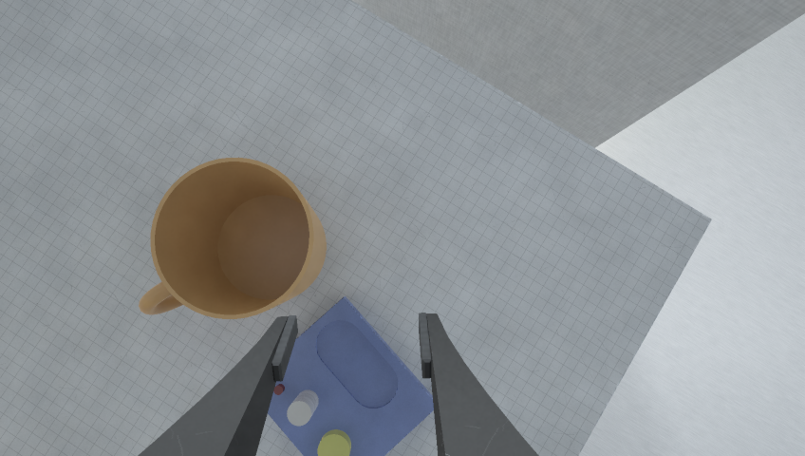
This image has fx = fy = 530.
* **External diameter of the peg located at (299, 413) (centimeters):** 1.6 centimetres
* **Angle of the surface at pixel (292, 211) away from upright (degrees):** 90 degrees
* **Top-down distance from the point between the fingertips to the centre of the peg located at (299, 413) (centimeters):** 9.4 centimetres
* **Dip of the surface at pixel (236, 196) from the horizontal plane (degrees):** 87 degrees
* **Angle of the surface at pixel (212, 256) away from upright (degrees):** 3 degrees
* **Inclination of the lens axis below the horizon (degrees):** 85 degrees
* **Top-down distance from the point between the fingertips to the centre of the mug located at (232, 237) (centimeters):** 9.2 centimetres
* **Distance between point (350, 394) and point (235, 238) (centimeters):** 14.5 centimetres
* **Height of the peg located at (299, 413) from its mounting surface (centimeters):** 3.5 centimetres
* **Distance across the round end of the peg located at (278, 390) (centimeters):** 0.6 centimetres
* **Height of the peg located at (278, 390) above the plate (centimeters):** 0.7 centimetres
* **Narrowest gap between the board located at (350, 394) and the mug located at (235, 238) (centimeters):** 2.3 centimetres
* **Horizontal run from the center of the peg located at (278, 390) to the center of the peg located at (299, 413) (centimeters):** 2.2 centimetres
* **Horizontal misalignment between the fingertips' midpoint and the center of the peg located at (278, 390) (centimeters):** 10.0 centimetres
